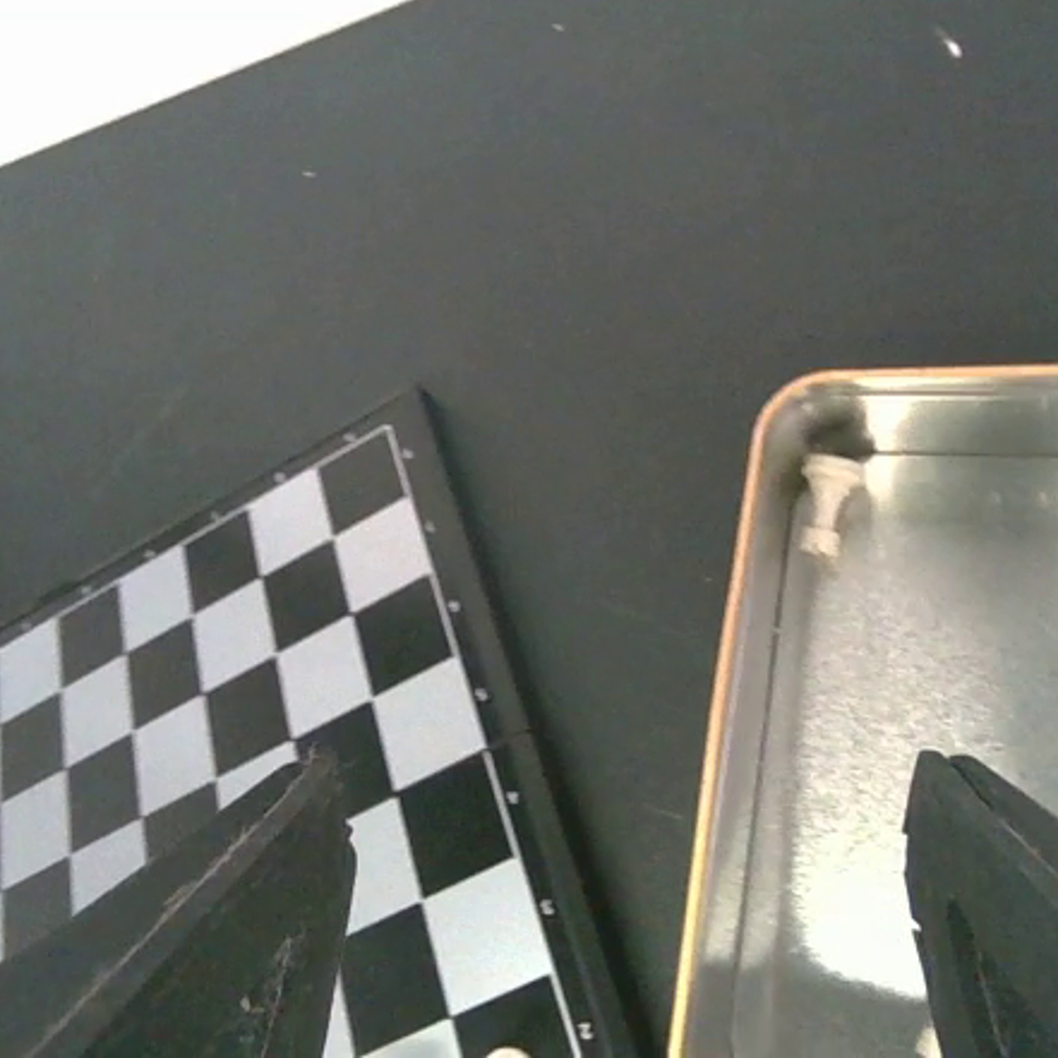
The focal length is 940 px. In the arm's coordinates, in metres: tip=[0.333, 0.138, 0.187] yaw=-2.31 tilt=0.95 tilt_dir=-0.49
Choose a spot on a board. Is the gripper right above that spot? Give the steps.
Board: at (202, 675)
Spot straight below the gripper: (850, 890)
Error right in the image ≈ -0.215 m
Error up in the image ≈ 0.072 m
Image right, in the arm's axes = (cos(yaw), sin(yaw)) = (cos(-2.31), sin(-2.31)) = (-0.674, -0.739)
Image up, in the arm's axes = (-sin(yaw), cos(yaw)) = (0.739, -0.674)
Move = error right * image right + error up * image up = -0.215 * (-0.674, -0.739) + 0.072 * (0.739, -0.674) = (0.198, 0.110) m
New position = tip + move = (0.333, 0.138) + (0.198, 0.110) = (0.531, 0.248) m
Distance to move = sqrt(0.198^2 + 0.110^2) = 0.227 m
Lined up (within 0.02 m)? 0.227 >= 0.02, so no
